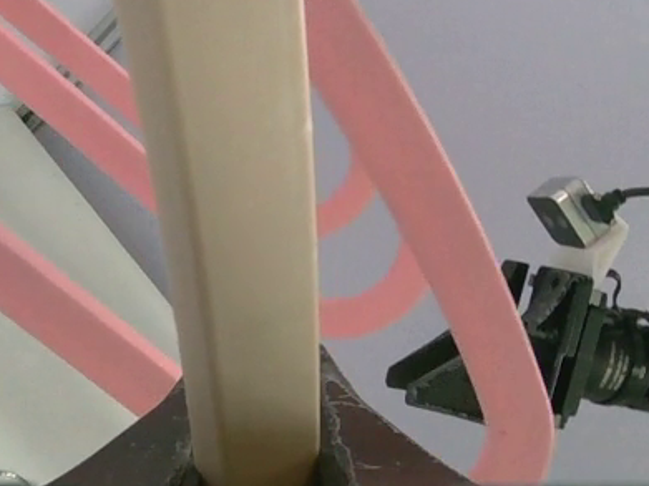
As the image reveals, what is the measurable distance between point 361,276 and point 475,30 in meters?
0.330

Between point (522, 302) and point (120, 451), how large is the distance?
0.446 meters

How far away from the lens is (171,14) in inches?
2.41

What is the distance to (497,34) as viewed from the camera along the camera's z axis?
85.9 centimetres

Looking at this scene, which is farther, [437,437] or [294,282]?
[437,437]

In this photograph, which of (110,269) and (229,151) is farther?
(110,269)

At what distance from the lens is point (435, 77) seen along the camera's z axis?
87.7 centimetres

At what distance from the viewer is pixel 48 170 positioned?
894mm

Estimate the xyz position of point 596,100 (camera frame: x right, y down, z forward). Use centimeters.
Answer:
(31.2, -16.4, 85.3)

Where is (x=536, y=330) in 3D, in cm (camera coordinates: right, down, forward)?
(12.7, 5.3, 43.6)

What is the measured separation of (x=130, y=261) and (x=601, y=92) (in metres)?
0.610

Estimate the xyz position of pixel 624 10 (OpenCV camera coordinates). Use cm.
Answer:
(33.5, -26.0, 83.3)

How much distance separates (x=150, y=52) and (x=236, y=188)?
15 mm

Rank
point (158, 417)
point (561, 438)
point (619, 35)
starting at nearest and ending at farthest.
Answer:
point (158, 417), point (619, 35), point (561, 438)

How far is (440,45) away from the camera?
871mm

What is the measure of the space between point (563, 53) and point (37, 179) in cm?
64.4

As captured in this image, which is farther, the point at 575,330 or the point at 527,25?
the point at 527,25

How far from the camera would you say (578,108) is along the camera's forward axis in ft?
2.815

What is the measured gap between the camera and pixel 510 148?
0.877 m

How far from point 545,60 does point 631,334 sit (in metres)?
0.481

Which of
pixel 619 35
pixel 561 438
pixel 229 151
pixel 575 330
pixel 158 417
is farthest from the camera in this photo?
pixel 561 438

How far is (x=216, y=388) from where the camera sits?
0.257 ft

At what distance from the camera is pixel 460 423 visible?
3.104ft
